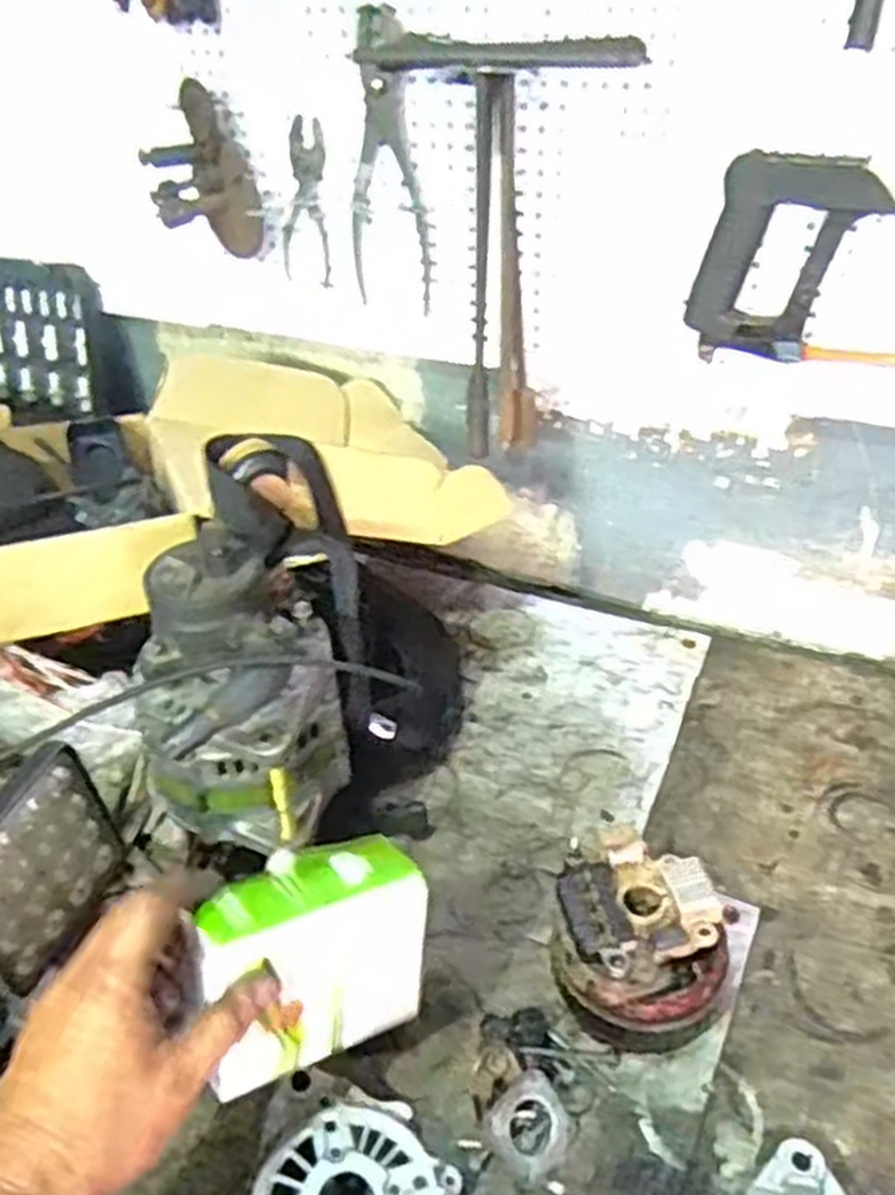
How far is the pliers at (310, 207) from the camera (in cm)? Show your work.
Edges: (317, 118), (325, 288)
True size parallel to the image plane ≈ 15.4 cm
Size in the image = sqrt((325 - 317)^2 + (288 - 118)^2) = 170 px
Focal length ≈ 950 px
Distance = focal length * true size / size in the image = 950 * 15.4 / 170 = 86.1 cm
